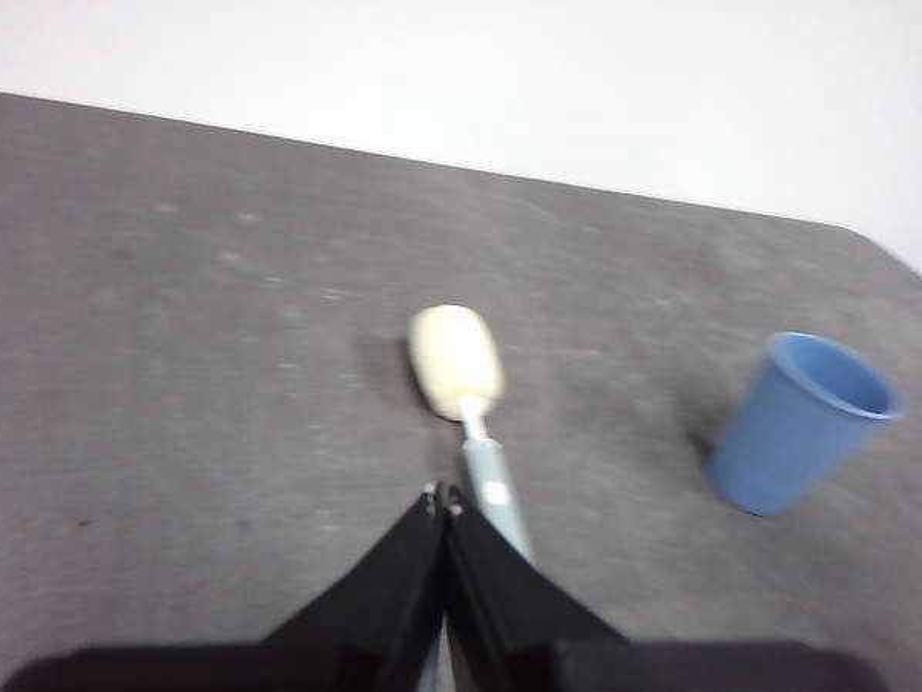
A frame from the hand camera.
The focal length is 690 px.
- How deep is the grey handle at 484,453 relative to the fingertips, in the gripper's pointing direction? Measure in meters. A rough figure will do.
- 0.26 meters.
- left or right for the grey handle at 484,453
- Right.
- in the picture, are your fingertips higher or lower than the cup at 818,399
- Lower.
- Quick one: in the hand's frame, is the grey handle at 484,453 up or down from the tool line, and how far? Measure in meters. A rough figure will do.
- Down by 0.12 meters.
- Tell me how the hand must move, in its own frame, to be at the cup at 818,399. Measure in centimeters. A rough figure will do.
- Right by 22 centimeters, then down by 9 centimeters, then forward by 27 centimeters.
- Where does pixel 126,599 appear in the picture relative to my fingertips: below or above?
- Below.
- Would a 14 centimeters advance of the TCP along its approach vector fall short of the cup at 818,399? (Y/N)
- Y.
